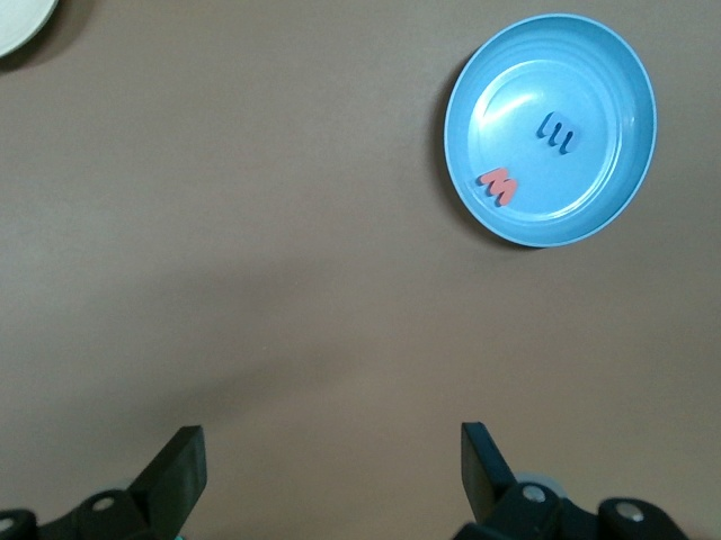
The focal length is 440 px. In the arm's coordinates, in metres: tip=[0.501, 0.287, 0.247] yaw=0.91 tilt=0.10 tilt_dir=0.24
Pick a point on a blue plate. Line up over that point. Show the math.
Blue plate: at (608, 203)
Spot straight below the gripper: (326, 288)
Gap right in the image ≈ 0.266 m
Gap up in the image ≈ 0.076 m
Image right, in the arm's axes = (cos(yaw), sin(yaw)) = (cos(0.91), sin(0.91)) = (0.614, 0.790)
Image up, in the arm's axes = (-sin(yaw), cos(yaw)) = (-0.790, 0.614)
Move = gap right · image right + gap up · image up = 0.266 · (0.614, 0.790) + 0.076 · (-0.790, 0.614) = (0.103, 0.257) m
New position = tip + move = (0.501, 0.287) + (0.103, 0.257) = (0.604, 0.544) m
Distance to move = √(0.103² + 0.257²) = 0.277 m
Lined up to begin with (within 0.02 m)? 0.277 ≥ 0.02, so no
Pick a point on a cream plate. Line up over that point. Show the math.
Cream plate: at (20, 29)
Spot straight below the gripper: (326, 288)
Gap right in the image ≈ -0.229 m
Gap up in the image ≈ 0.216 m
Image right, in the arm's axes = (cos(yaw), sin(yaw)) = (cos(0.91), sin(0.91)) = (0.614, 0.790)
Image up, in the arm's axes = (-sin(yaw), cos(yaw)) = (-0.790, 0.614)
Move = gap right · image right + gap up · image up = -0.229 · (0.614, 0.790) + 0.216 · (-0.790, 0.614) = (-0.311, -0.048) m
New position = tip + move = (0.501, 0.287) + (-0.311, -0.048) = (0.190, 0.239) m
Distance to move = √((-0.311)² + (-0.048)²) = 0.315 m
Lined up to begin with (within 0.02 m)? 0.315 ≥ 0.02, so no
